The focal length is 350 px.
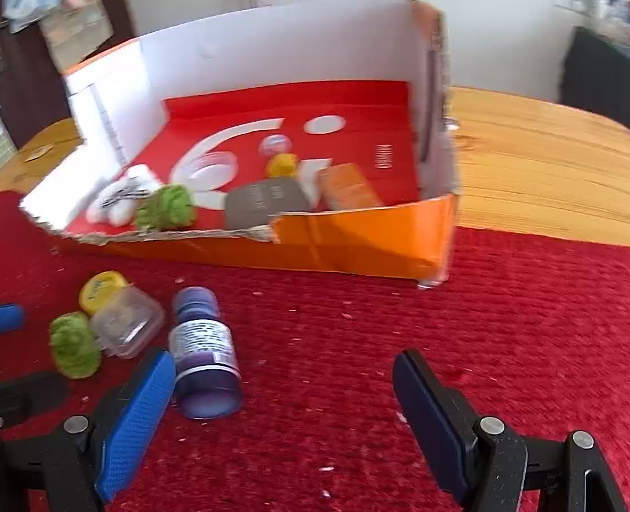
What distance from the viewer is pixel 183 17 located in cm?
102.8

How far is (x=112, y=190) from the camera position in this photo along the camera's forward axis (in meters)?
0.241

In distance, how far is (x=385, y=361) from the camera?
0.153 m

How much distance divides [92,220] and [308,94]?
0.727ft

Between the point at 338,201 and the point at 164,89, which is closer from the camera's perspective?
the point at 338,201

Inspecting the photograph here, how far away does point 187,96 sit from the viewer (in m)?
0.316

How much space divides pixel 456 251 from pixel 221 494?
0.175 meters

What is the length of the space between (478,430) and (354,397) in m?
0.080

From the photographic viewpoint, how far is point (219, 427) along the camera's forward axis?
136mm

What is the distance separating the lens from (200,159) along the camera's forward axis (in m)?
0.280

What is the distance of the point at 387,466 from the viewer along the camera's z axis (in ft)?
0.398

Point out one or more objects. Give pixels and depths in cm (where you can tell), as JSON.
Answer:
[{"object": "yellow cap", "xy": [102, 290], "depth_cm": 17.1}, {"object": "purple bottle", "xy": [204, 356], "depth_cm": 13.2}, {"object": "orange cardboard box", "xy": [364, 239], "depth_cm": 14.9}, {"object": "clear small plastic box", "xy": [127, 322]}, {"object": "green fuzzy ball", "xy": [75, 346], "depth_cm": 14.1}]

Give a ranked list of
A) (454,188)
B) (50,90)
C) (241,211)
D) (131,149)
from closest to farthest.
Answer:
(454,188), (241,211), (131,149), (50,90)

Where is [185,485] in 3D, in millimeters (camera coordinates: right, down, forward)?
(-54, 99, 118)

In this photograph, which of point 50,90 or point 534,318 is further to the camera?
point 50,90

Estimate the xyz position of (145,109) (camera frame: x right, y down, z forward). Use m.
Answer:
(-0.174, -0.158, 0.312)

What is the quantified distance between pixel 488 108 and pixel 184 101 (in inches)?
12.60

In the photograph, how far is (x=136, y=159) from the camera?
30.4 cm
